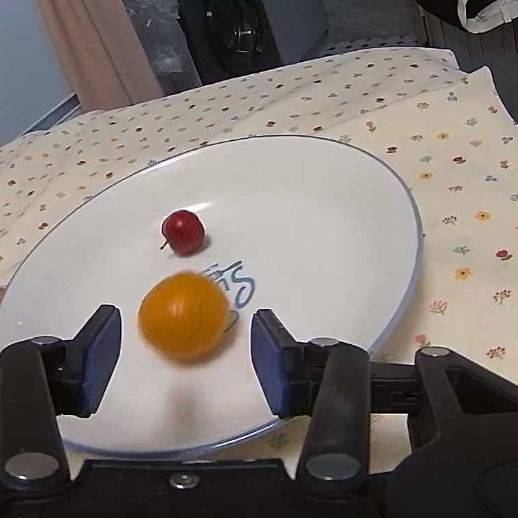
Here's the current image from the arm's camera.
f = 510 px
Comparing the white plate at column 341, row 183 with the orange fruit at column 183, row 317, the nearer to the camera is the orange fruit.
Measured across, the orange fruit at column 183, row 317 comes to 3.6 cm.
